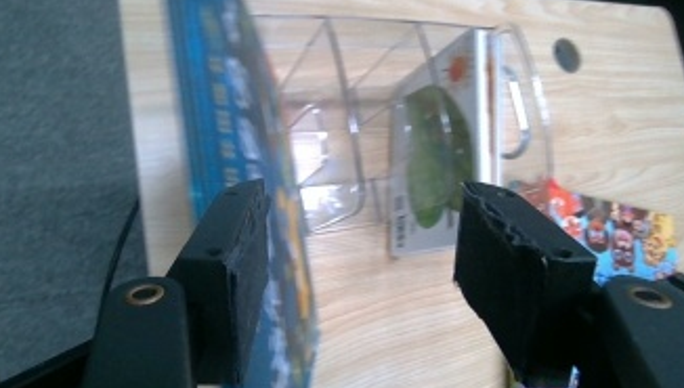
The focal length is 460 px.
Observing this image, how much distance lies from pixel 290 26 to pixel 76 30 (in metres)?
0.883

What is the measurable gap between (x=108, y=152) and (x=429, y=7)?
74.7 centimetres

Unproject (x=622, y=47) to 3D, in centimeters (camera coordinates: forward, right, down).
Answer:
(68.2, 40.3, -21.2)

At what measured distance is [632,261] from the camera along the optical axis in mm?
573

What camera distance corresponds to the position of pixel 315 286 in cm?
41.9

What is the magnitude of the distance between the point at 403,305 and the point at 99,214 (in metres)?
0.746

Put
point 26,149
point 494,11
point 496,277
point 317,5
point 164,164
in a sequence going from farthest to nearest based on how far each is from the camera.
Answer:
point 26,149, point 494,11, point 317,5, point 164,164, point 496,277

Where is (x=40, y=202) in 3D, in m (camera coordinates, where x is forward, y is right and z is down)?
(0.887, -0.610, 0.017)

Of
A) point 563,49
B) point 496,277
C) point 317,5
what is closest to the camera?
point 496,277

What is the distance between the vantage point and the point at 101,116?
0.969m

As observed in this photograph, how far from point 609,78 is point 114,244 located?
3.058ft

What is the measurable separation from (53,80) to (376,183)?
83.7cm

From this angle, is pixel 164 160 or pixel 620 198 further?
pixel 620 198

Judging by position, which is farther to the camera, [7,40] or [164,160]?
[7,40]

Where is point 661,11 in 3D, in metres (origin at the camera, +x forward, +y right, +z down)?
(0.738, 0.495, -0.283)

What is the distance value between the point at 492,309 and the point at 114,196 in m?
1.000

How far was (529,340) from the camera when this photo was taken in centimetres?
7.8

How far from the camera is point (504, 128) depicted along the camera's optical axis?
1.287ft

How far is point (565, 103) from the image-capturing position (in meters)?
0.610

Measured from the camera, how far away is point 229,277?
0.076 meters

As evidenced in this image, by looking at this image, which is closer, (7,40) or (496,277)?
(496,277)

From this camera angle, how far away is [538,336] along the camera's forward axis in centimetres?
7.7

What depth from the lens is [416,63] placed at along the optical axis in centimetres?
51.9
